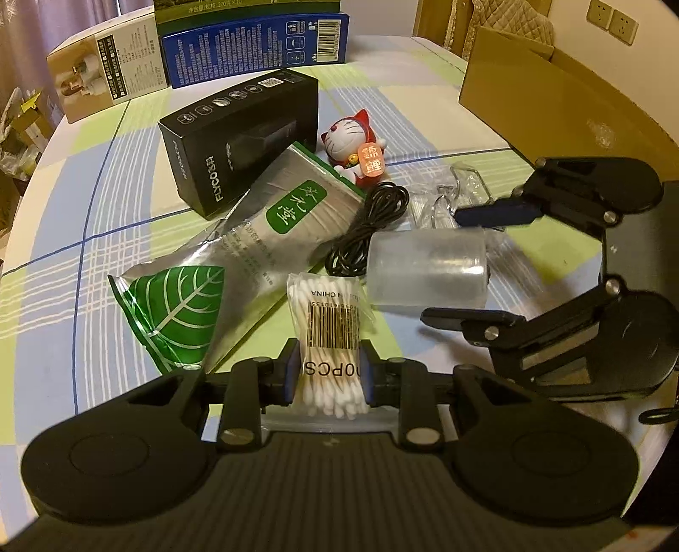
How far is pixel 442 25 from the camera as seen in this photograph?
57.9cm

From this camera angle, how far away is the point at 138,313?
0.534ft

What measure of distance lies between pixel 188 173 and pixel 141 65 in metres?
0.317

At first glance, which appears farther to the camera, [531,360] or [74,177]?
[74,177]

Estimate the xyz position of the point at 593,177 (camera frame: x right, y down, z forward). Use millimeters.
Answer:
(148, -52, 128)

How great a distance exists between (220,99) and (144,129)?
0.640 ft

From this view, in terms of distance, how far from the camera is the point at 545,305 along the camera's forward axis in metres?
0.211

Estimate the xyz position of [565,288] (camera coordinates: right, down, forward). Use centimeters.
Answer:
(20.4, 1.7, 22.1)

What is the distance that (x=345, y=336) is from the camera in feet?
0.485

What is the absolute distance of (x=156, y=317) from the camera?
163 millimetres

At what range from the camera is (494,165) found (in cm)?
31.3

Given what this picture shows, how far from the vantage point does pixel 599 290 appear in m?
0.104

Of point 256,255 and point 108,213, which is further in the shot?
point 108,213

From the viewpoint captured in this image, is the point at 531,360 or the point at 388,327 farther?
the point at 388,327

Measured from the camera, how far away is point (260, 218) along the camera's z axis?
0.613 ft

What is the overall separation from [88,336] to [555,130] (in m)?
0.482

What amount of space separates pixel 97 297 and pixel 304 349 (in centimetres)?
17.6

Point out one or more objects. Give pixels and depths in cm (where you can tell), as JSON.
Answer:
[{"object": "red cat figurine", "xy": [354, 144], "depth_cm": 25.1}, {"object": "cardboard box", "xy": [565, 94], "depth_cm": 23.0}, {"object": "checked bench", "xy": [64, 238], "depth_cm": 22.2}, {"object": "coiled black cable", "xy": [365, 229]}, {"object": "black FLYCO box", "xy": [238, 140], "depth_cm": 21.6}]
